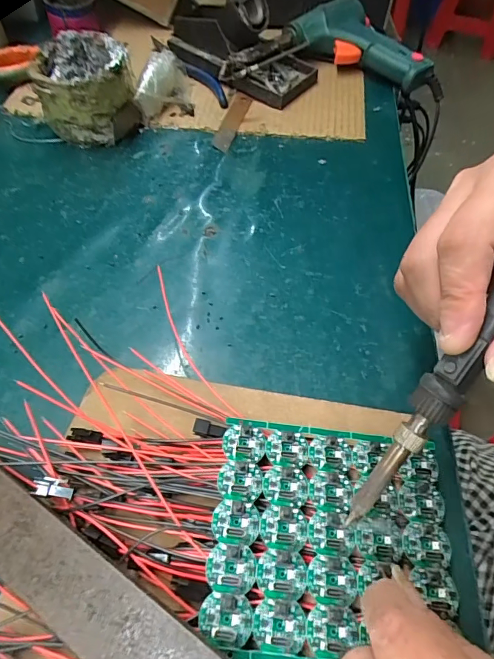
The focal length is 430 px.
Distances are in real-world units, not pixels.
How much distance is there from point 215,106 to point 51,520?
399mm

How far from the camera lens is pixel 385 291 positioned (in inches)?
11.72

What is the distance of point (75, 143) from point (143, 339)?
0.242 meters

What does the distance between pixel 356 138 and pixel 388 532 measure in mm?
338

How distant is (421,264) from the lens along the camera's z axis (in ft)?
0.608

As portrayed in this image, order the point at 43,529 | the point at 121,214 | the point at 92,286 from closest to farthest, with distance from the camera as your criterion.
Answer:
1. the point at 43,529
2. the point at 92,286
3. the point at 121,214

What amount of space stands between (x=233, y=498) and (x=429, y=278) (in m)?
0.133

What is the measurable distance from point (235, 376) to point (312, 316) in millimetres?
68

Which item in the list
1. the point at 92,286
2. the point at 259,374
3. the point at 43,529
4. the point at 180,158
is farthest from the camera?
the point at 180,158

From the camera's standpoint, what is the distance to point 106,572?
173 mm

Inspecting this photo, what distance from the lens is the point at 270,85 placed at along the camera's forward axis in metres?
0.439

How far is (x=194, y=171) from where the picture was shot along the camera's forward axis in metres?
0.382

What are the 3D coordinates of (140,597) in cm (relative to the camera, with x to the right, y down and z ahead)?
(-4.1, 10.3, 16.6)

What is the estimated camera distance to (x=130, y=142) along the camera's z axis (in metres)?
0.414

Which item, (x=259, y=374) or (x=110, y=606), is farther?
(x=259, y=374)

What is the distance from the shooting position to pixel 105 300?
301 millimetres

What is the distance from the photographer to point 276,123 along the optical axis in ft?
1.365

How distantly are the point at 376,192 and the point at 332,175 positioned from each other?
0.043m

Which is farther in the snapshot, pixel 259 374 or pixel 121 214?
pixel 121 214

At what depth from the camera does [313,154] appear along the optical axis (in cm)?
39.4

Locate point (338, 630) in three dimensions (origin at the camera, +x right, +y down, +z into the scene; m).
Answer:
(0.037, 0.123, 0.176)

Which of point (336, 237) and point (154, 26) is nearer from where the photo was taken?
point (336, 237)

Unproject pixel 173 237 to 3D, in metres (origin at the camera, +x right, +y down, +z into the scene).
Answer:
(-0.057, -0.071, 0.336)
